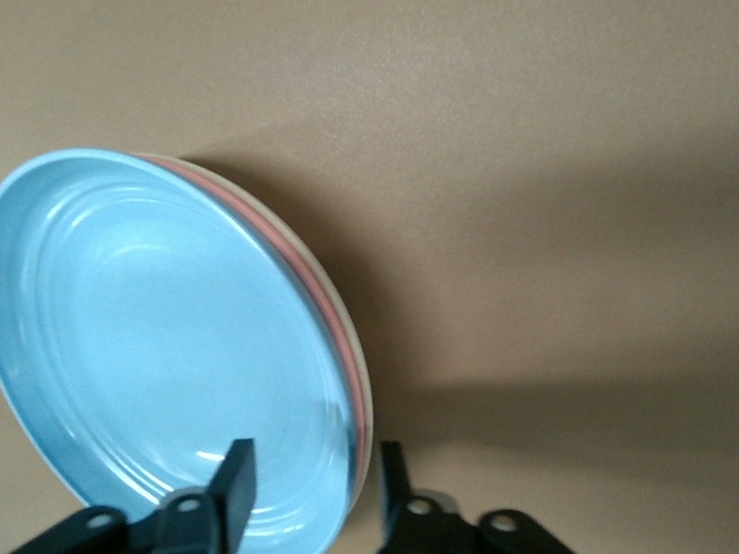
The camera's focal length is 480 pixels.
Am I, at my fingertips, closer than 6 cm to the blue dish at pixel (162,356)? no
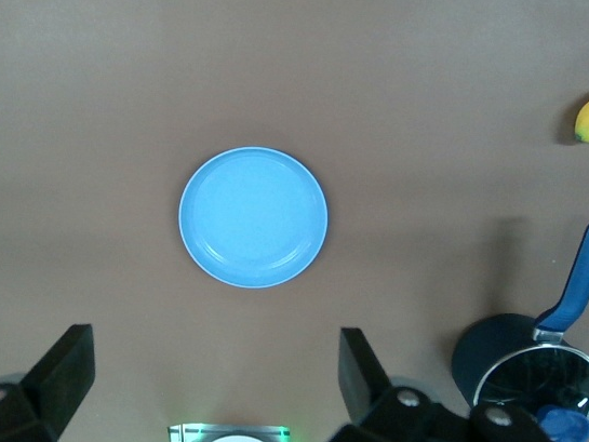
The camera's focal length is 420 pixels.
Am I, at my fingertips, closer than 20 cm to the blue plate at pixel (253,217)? no
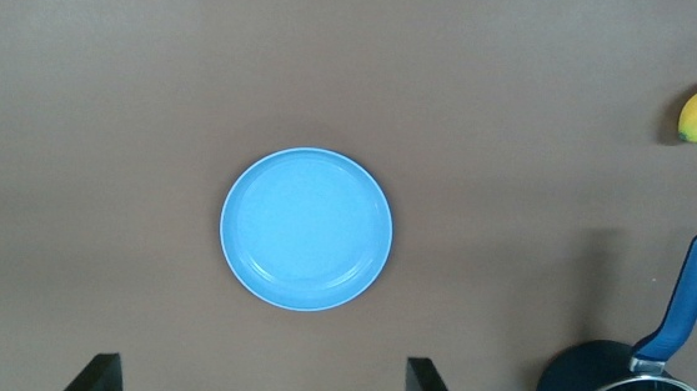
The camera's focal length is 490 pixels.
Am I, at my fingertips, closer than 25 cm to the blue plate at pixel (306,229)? no
